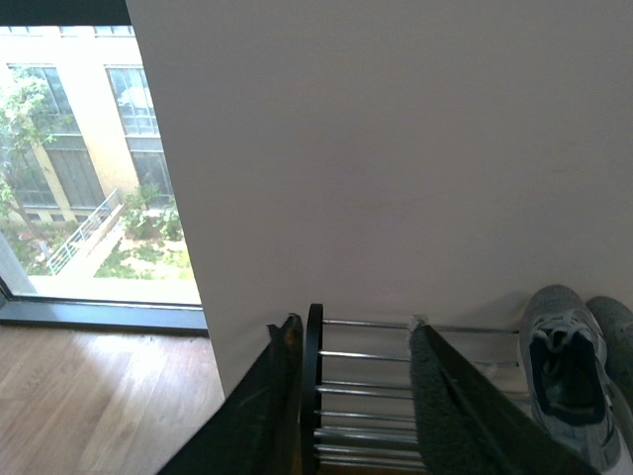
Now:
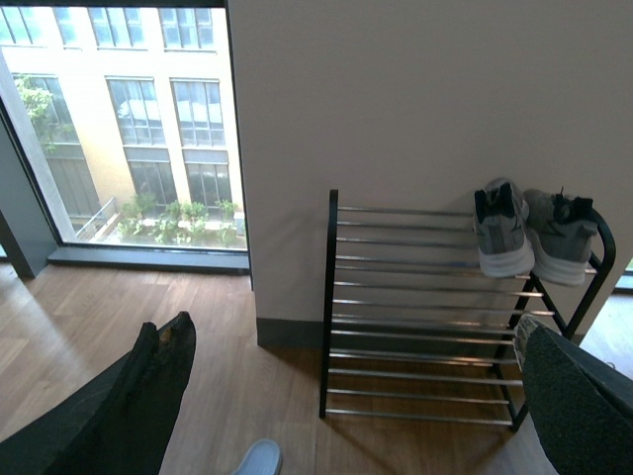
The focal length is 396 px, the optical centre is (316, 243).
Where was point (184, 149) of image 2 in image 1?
hidden
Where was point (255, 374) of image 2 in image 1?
hidden
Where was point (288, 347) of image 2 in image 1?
hidden
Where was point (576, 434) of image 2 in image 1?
on the gripper
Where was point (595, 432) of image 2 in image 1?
on the gripper
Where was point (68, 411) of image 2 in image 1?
on the gripper
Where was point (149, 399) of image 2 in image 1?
on the gripper
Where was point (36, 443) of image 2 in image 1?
on the gripper
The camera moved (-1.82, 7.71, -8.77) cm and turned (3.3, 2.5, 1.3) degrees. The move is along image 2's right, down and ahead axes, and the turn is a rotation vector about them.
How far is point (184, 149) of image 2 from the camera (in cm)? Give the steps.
In image 1: hidden, so can't triangulate
Depth by eye ≈ 133.8 cm
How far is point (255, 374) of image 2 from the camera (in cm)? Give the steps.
In image 1: hidden, so can't triangulate
Depth by eye ≈ 103.3 cm
